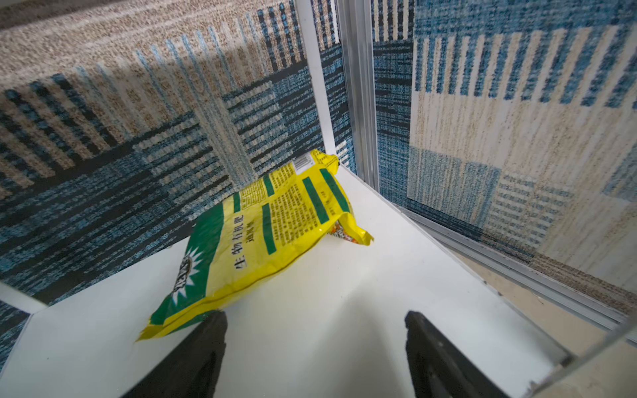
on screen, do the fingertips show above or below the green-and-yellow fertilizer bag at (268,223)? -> The fingertips appear below the green-and-yellow fertilizer bag at (268,223) in the picture.
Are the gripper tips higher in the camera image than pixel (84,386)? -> Yes.
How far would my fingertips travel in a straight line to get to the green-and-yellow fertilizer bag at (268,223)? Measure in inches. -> Straight-line range from the fingertips to the green-and-yellow fertilizer bag: 2.9 in.
